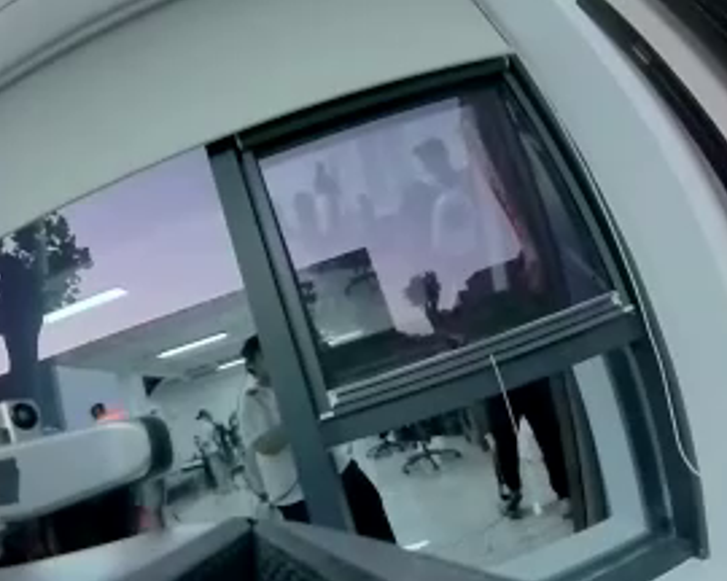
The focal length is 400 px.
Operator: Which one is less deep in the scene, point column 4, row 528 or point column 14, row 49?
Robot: point column 4, row 528
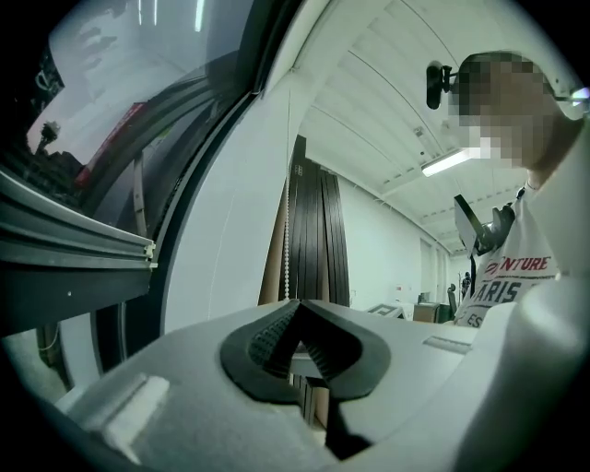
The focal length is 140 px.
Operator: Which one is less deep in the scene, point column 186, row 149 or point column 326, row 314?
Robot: point column 326, row 314
